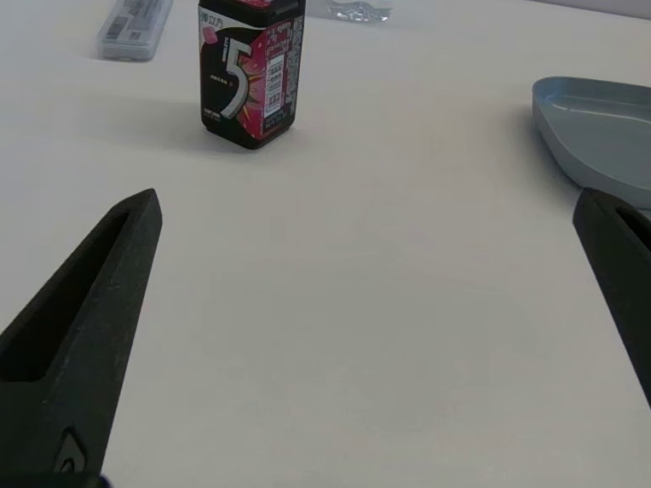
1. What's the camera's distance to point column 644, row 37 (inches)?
21.3
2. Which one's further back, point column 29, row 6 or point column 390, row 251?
point column 29, row 6
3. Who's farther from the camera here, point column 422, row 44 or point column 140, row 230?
point column 422, row 44
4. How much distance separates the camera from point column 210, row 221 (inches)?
10.3
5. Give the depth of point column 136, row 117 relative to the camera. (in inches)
12.7
